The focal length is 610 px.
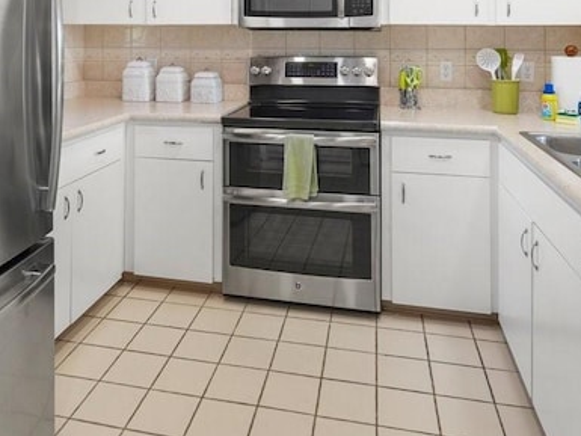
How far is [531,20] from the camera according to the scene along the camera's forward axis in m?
2.84

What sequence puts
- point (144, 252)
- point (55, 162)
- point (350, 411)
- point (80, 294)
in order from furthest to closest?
1. point (144, 252)
2. point (80, 294)
3. point (350, 411)
4. point (55, 162)

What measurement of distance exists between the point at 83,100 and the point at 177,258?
118 cm

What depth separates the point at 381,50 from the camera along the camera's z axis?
3256 millimetres

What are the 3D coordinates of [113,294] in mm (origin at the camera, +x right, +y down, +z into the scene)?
(-884, 382, 3028)

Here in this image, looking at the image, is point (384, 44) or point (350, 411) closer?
point (350, 411)

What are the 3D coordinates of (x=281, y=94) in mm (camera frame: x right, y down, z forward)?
(-51, -688, 3316)

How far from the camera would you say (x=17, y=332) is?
150 cm

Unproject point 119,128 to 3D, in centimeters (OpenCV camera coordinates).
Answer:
(-83, -43, 286)

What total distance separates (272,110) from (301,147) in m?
0.50

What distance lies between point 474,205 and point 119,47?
2241 mm

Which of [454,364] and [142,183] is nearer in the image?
[454,364]

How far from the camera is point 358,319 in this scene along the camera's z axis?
2865 millimetres

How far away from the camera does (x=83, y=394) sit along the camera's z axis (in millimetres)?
2162

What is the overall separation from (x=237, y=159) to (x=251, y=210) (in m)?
0.25

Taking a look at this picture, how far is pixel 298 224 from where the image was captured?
2.87 metres

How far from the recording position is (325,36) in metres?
3.28

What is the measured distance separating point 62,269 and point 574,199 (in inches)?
72.3

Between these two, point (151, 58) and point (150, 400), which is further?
point (151, 58)

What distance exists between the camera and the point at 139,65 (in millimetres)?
3331

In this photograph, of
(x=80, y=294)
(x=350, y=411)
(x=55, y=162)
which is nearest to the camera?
(x=55, y=162)

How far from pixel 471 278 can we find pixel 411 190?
469mm

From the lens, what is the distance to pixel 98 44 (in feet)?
11.7
